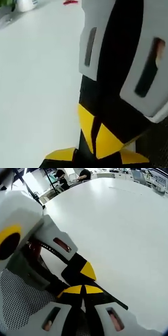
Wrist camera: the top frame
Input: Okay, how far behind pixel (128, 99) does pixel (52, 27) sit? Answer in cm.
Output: approx. 28 cm
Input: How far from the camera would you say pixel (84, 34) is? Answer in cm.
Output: approx. 10 cm
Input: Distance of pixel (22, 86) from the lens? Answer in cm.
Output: approx. 21 cm
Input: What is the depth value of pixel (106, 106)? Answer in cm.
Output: approx. 9 cm
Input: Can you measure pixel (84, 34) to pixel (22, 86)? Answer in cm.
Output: approx. 16 cm
